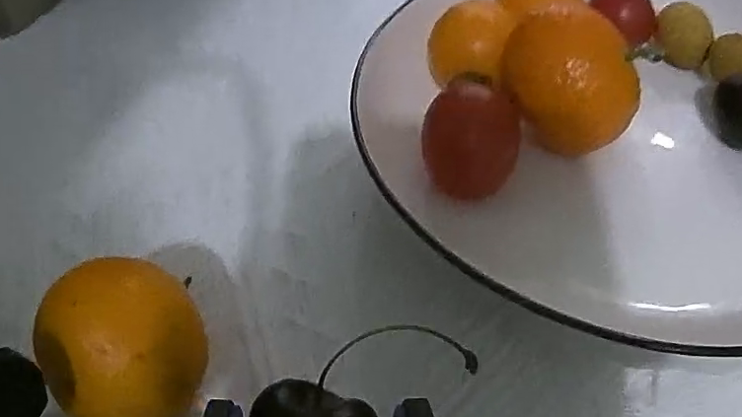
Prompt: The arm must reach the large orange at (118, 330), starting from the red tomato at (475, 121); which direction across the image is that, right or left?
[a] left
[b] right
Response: a

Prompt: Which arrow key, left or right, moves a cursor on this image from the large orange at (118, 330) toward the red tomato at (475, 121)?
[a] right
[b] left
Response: a

